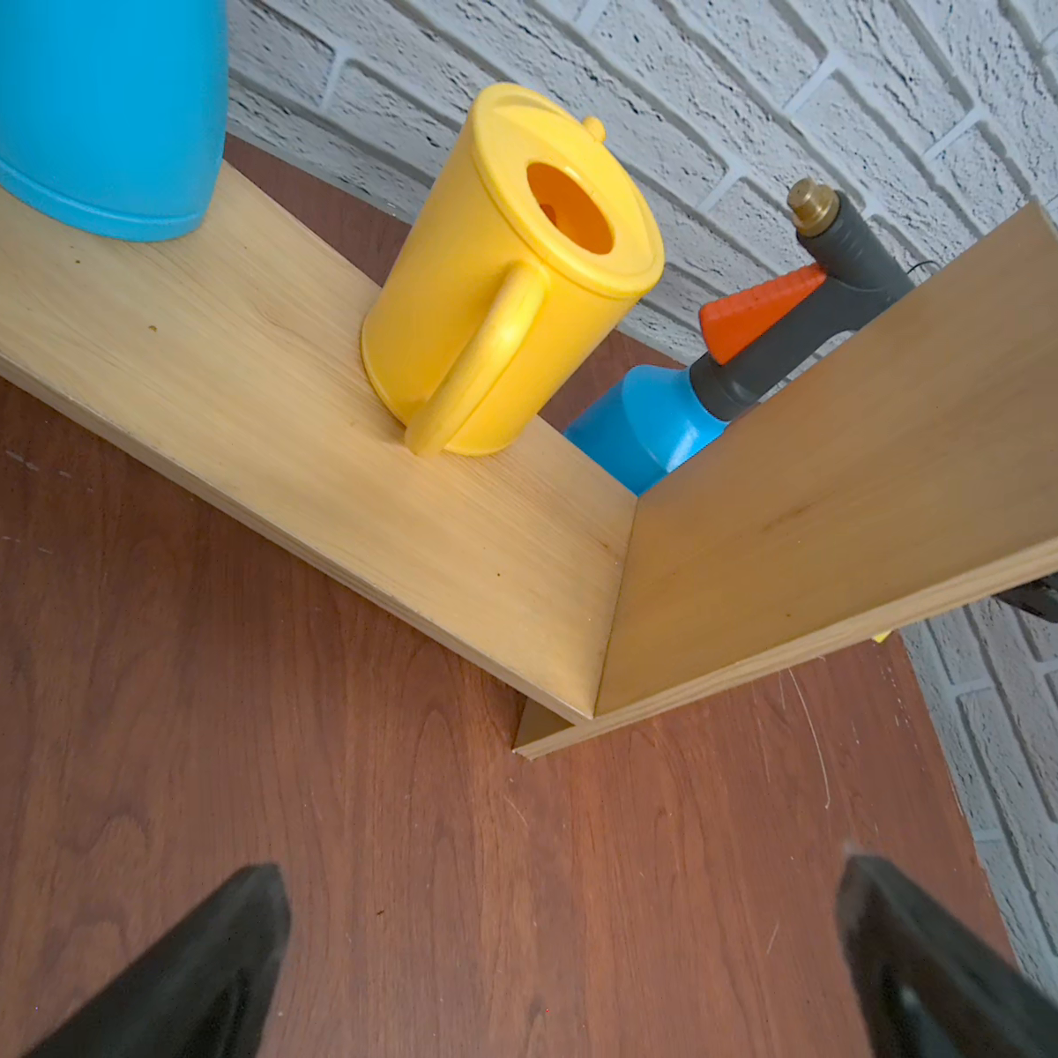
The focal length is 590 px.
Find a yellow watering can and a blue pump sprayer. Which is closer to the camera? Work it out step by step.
Yellow watering can: pixel (531, 258), depth: about 21.5 cm
Blue pump sprayer: pixel (666, 409), depth: about 37.3 cm
Comparison: 21.5 < 37.3
Closer: yellow watering can
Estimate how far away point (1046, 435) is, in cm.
17.0
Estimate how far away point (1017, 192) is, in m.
0.557
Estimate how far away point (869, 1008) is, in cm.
8.6
